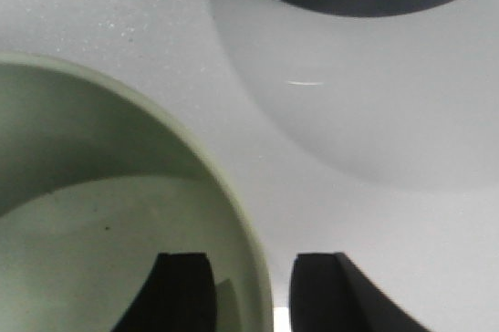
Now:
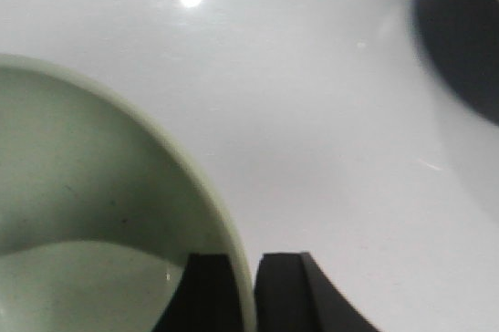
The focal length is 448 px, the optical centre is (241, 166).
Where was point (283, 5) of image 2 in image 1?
out of view
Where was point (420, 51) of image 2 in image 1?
out of view
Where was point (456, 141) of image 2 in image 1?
[221, 42]
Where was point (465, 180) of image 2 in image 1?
[243, 98]
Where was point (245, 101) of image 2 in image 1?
out of view
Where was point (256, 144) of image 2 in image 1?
out of view
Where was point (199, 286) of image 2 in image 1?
on the gripper
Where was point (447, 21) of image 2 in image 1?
out of view
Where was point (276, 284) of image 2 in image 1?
on the gripper
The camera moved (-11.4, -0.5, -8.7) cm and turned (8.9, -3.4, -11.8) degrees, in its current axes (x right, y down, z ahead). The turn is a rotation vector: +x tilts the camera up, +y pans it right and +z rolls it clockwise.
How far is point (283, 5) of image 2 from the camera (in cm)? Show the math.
Same point in image 1: out of view, so can't triangulate
Estimated depth ~ 27.3 cm
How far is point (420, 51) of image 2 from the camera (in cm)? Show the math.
Same point in image 1: out of view, so can't triangulate
Estimated depth ~ 26.8 cm
